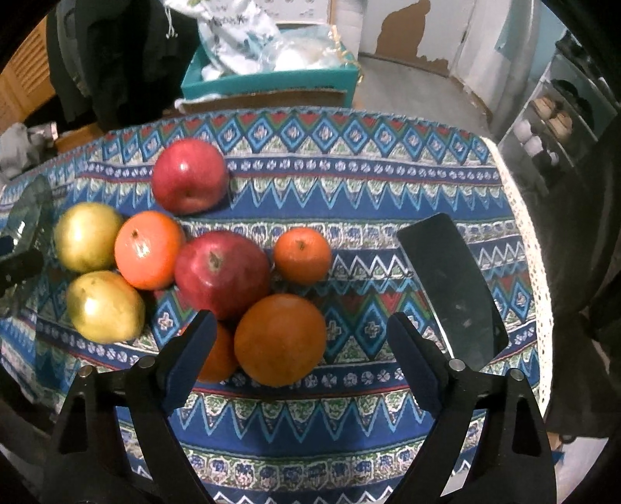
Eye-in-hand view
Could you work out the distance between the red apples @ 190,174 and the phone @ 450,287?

24.3 cm

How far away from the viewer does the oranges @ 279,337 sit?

13.1 cm

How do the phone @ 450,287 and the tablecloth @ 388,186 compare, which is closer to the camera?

the phone

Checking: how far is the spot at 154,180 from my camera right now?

16.9 cm

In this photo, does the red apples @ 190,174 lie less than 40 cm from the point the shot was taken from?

yes

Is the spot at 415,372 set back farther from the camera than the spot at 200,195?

no

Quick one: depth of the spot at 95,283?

13.0 cm

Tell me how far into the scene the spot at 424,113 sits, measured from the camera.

88.1 cm

